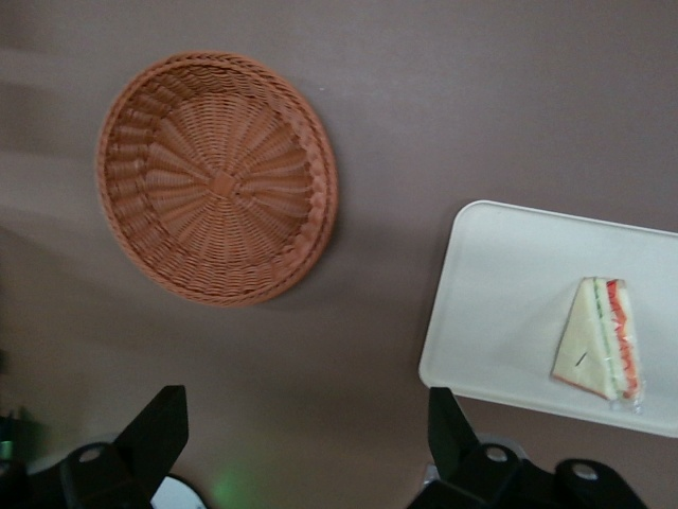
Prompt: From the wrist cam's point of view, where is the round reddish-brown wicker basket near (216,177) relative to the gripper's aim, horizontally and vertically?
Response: left by 14.2 centimeters / up by 9.5 centimeters

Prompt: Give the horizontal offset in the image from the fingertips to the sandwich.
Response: right by 31.2 centimeters

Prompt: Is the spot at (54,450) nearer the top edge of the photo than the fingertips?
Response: no

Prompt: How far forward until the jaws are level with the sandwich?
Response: roughly 29.0 centimeters

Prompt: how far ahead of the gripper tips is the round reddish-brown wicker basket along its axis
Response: roughly 37.0 centimeters

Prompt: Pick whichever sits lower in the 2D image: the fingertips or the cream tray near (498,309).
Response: the fingertips

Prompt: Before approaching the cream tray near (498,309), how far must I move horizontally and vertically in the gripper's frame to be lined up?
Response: right by 21.6 centimeters / down by 7.1 centimeters

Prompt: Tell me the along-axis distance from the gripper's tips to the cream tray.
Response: roughly 35.7 centimeters

